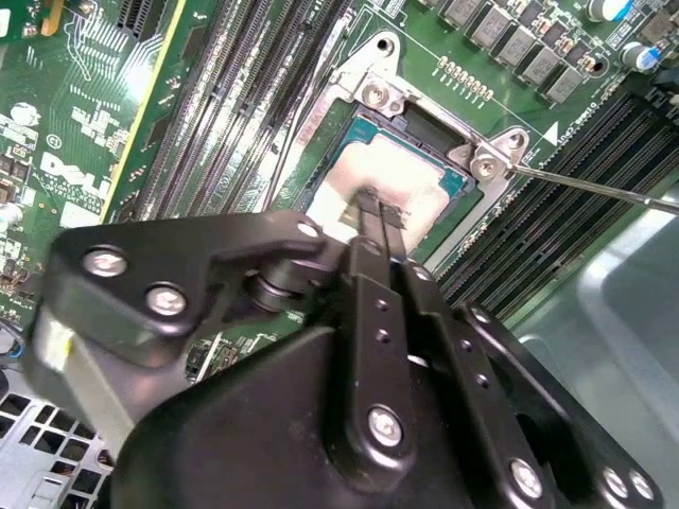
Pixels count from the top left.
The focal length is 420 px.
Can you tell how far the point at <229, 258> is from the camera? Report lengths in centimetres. 8.9
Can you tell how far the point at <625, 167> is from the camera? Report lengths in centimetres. 15.0
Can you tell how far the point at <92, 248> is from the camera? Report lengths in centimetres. 7.0
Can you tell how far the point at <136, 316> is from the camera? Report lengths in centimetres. 6.3
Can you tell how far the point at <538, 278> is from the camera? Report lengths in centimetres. 17.7
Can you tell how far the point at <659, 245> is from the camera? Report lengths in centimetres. 15.5
